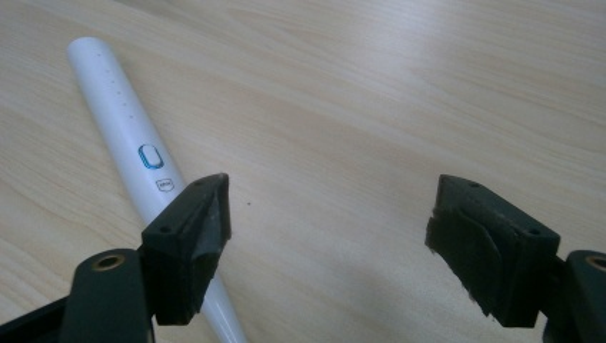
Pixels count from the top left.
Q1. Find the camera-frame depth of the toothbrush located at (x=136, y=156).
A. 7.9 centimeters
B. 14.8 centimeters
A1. B

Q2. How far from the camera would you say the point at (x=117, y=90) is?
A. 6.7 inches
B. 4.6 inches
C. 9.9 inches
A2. A

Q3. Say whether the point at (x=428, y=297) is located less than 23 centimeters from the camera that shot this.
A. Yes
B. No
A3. A

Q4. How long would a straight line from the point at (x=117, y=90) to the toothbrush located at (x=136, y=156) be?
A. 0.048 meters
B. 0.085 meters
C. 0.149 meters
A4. A

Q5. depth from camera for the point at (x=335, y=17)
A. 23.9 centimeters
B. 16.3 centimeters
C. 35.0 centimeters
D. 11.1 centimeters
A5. A

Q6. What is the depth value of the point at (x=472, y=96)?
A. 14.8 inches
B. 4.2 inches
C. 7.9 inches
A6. C

